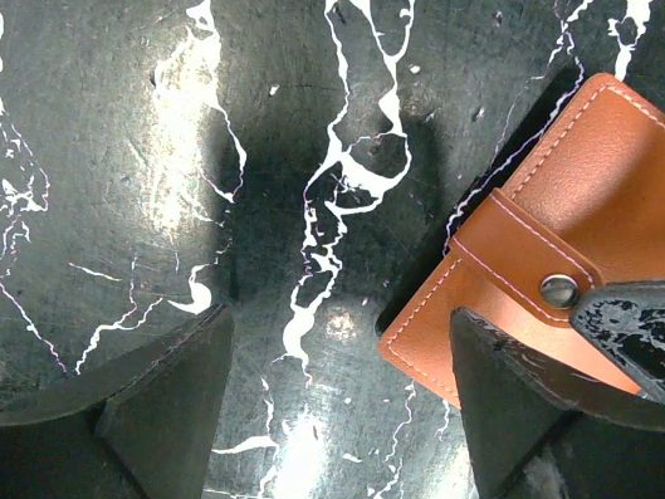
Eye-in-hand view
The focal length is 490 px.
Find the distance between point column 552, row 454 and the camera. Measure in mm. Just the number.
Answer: 75
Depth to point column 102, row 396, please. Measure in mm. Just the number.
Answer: 79
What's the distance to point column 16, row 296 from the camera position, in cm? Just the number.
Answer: 15.4
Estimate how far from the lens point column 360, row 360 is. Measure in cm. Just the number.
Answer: 16.8
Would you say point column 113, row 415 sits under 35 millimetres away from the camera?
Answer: No.
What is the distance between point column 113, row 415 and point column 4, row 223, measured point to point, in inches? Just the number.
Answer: 4.0
